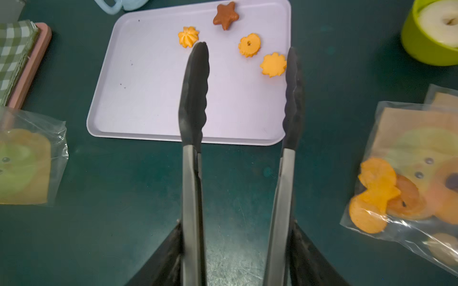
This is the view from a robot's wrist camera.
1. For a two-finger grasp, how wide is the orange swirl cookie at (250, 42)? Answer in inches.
About 1.6 in.
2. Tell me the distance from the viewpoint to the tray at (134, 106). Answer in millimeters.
About 321 mm.
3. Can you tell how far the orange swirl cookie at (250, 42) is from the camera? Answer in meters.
About 0.295 m.
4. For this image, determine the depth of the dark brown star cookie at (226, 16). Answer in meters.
About 0.309 m.
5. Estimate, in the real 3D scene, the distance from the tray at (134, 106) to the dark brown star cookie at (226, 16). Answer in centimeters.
About 24.5 cm.
